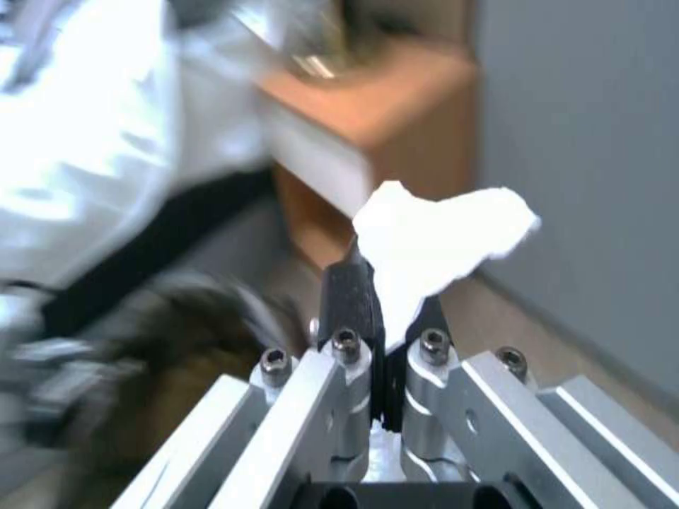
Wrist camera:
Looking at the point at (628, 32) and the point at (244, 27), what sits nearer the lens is the point at (628, 32).
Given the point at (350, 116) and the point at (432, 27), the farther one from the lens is the point at (432, 27).
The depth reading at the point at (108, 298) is 71.4 cm.
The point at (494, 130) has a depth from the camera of 70.8 cm.
